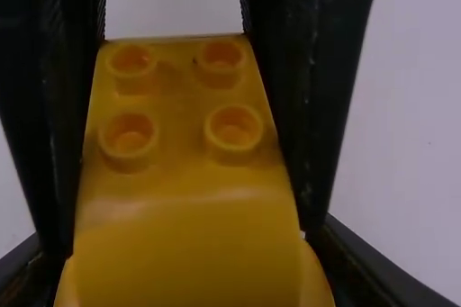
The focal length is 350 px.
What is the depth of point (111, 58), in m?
0.073
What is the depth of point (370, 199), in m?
0.120
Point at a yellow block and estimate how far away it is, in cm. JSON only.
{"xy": [186, 219], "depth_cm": 5.6}
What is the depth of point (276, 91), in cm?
6.5
